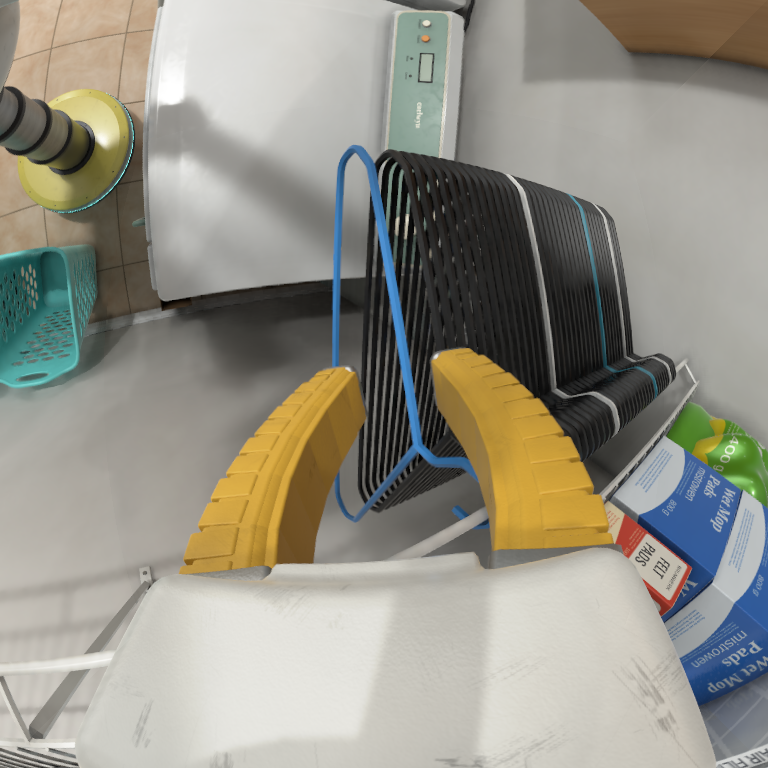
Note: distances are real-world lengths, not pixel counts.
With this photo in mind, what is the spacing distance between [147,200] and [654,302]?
39.87 inches

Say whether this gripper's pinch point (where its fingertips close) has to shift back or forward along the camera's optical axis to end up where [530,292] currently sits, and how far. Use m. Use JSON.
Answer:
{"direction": "forward", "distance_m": 0.146}

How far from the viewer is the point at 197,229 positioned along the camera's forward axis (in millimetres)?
592

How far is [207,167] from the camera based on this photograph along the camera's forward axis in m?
0.539

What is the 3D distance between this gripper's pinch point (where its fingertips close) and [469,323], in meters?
0.132

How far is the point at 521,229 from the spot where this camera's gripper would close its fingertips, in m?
0.249

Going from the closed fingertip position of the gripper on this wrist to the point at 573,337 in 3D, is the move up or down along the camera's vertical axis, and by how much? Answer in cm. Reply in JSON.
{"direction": "up", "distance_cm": 5.4}

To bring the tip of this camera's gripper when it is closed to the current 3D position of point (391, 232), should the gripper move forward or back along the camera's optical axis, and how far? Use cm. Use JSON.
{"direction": "forward", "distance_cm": 14.7}

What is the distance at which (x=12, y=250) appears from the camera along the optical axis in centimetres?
83.1

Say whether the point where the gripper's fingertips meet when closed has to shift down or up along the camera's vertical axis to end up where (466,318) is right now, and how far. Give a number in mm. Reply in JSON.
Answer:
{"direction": "up", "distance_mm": 54}

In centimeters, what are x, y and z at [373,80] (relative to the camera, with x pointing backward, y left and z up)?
(-57.9, 2.3, 65.9)

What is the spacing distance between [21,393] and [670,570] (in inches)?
59.14

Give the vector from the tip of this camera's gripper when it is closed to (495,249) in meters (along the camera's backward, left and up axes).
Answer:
(-0.119, -0.091, 0.120)

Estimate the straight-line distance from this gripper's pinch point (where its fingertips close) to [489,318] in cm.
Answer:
15.3

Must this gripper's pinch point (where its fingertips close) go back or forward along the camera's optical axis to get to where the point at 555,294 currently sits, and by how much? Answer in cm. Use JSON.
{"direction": "forward", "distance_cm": 16.8}

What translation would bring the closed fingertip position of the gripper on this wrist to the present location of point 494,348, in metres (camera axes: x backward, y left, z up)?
(-0.121, -0.086, 0.032)

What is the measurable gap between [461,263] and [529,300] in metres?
0.093

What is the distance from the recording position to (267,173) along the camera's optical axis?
601mm

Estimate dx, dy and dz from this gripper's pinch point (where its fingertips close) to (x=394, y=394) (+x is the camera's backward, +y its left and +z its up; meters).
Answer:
(-0.252, -0.006, -0.010)

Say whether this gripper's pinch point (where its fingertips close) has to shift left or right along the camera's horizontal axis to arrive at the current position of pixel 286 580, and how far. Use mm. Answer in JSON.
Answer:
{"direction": "left", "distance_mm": 23}
